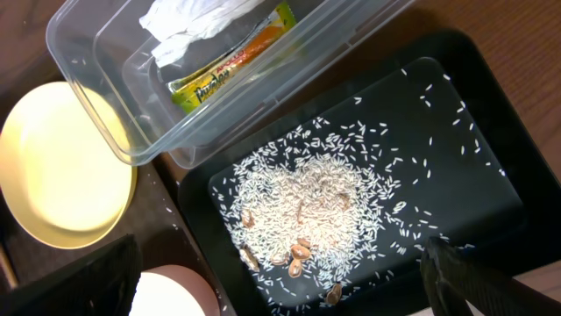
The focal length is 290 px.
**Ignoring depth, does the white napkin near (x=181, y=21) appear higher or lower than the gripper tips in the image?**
higher

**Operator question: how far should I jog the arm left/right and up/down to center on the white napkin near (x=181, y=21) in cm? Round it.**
left 9; up 8

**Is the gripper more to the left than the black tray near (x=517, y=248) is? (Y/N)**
Y

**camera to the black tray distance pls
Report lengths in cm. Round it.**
23

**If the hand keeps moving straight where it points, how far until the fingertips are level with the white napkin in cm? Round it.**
22

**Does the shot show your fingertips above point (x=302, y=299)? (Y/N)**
Y

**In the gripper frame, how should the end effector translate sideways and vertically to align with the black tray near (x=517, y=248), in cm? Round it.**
right 19; down 9

